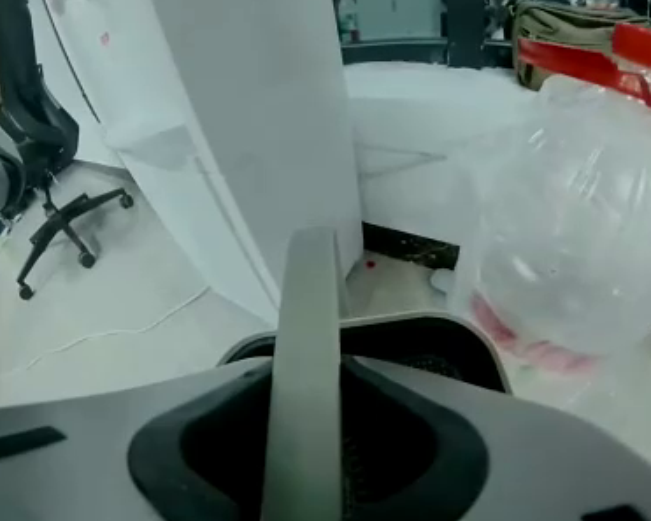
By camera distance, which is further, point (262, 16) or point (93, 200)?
point (93, 200)

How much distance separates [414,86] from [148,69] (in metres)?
0.422

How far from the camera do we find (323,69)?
0.311 m

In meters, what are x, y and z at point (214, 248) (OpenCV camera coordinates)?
(-0.178, -0.017, 0.407)

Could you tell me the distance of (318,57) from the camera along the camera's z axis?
29.3 centimetres

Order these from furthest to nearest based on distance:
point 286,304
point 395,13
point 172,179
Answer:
point 395,13
point 172,179
point 286,304

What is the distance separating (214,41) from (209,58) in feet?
0.059

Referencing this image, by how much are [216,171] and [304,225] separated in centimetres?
17.8

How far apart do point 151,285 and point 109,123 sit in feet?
1.789

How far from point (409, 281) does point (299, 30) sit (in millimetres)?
539

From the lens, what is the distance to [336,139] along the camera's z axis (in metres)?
0.394

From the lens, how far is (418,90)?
0.390 m

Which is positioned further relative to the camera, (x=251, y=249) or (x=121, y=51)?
(x=251, y=249)

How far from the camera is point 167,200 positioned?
375 millimetres

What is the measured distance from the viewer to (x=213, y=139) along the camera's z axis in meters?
0.218

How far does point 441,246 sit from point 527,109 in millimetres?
315

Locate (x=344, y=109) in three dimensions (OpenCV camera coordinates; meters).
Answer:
(0.034, -0.245, 0.389)

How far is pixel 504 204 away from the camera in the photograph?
21.5 cm

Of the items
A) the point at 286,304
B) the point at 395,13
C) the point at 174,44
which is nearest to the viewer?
the point at 286,304

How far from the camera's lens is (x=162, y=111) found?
0.690ft

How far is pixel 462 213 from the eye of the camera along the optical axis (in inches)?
18.17

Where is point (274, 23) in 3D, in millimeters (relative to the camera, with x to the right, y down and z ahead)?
(-53, -253, 215)

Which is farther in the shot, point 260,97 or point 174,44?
point 260,97
